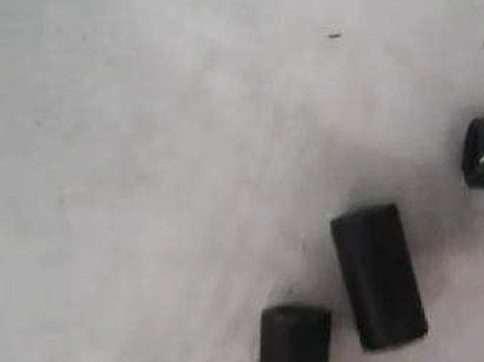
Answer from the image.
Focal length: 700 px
Before the grasp: does the black sleeves at pixel (380, 278) fit within a 3 centimetres grip aperture?
[a] Yes [b] No
a
How long do you think the black sleeves at pixel (380, 278) is?
[a] 2.5 centimetres [b] 3.5 centimetres [c] 1.7 centimetres [d] 5.1 centimetres
b
Depth to the white cloth at pixel (102, 148), please.
[a] 28.6 centimetres [b] 17.9 centimetres
b
